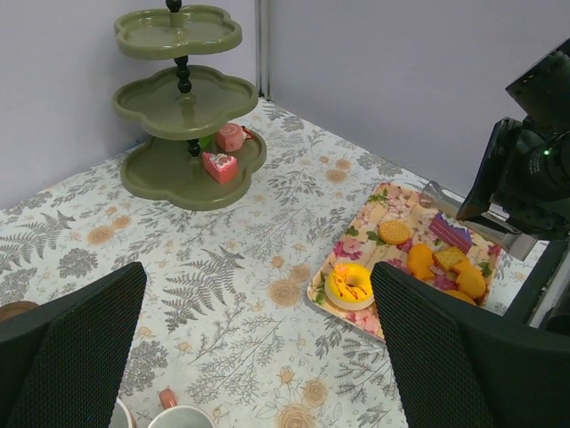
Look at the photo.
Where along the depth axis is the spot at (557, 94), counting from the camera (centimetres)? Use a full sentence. The spot at (557, 94) lies at roughly 29.8 centimetres from the camera.
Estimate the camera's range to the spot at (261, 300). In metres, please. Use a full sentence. The z-distance from the camera to the spot at (261, 300) is 0.529 metres.
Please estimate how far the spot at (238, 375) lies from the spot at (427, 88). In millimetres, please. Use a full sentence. The Euclidean distance from the spot at (238, 375) to the spot at (427, 88) measures 594 millimetres.
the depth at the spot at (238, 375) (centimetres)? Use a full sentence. The estimated depth of the spot at (238, 375) from the camera is 45.2 centimetres.
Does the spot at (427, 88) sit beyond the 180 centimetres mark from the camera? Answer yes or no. no
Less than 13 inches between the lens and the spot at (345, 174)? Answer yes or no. no
